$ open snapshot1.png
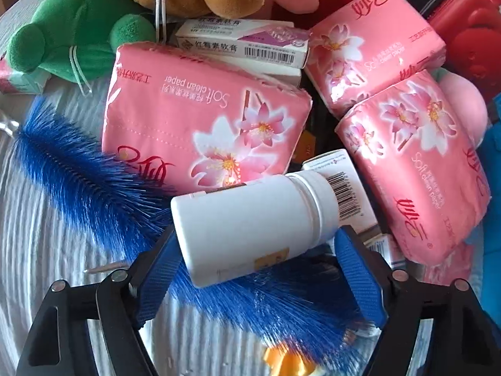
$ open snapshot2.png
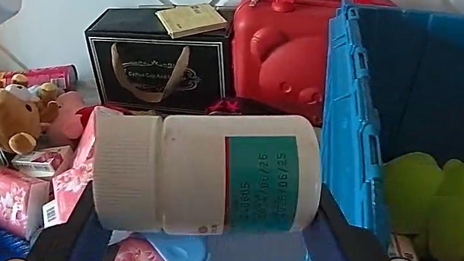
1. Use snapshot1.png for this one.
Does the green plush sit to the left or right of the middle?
Left.
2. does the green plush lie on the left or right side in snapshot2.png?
Right.
